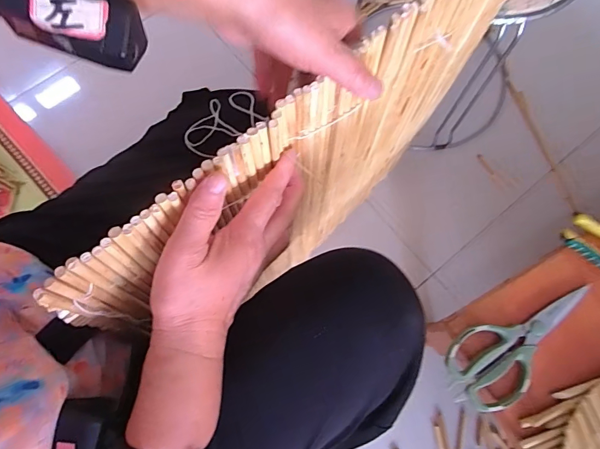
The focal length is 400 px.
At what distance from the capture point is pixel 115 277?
0.893 feet

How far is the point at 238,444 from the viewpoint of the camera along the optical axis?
27.2cm

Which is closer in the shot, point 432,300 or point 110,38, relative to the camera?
point 110,38

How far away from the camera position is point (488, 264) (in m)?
0.733

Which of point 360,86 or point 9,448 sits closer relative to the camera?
point 9,448

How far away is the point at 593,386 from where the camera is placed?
451mm

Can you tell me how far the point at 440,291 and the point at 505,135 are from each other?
34.9 cm

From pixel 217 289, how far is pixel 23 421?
12.1 centimetres

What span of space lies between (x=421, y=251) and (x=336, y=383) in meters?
0.513

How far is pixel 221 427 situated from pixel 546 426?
38.3cm

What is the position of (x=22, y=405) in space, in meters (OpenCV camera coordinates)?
(-0.150, 0.098, 0.217)

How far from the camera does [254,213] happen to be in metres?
0.283

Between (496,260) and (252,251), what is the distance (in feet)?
1.980

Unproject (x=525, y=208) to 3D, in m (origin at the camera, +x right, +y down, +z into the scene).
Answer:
(0.429, -0.031, 0.766)

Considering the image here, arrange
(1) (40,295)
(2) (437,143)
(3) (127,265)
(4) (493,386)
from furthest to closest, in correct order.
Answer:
(2) (437,143)
(4) (493,386)
(3) (127,265)
(1) (40,295)

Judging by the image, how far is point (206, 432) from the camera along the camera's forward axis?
0.254m

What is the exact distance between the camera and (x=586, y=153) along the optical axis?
2.593 ft

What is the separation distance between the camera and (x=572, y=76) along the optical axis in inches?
34.89

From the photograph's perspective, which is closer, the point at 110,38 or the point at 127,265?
the point at 110,38

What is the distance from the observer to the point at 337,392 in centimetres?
27.8

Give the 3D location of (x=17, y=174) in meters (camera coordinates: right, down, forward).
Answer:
(-0.538, -0.095, 0.766)

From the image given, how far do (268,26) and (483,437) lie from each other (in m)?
0.694

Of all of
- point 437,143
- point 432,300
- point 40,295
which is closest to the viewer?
point 40,295
